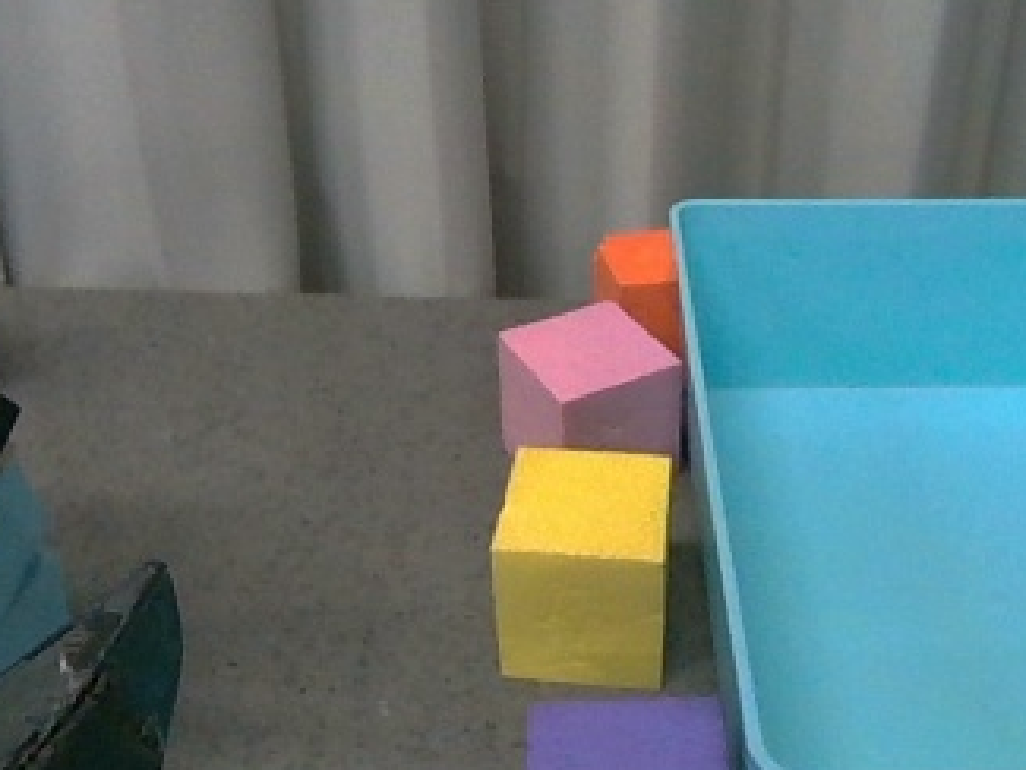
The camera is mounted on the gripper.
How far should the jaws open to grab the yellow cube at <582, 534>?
Around 5.9 centimetres, I'd say.
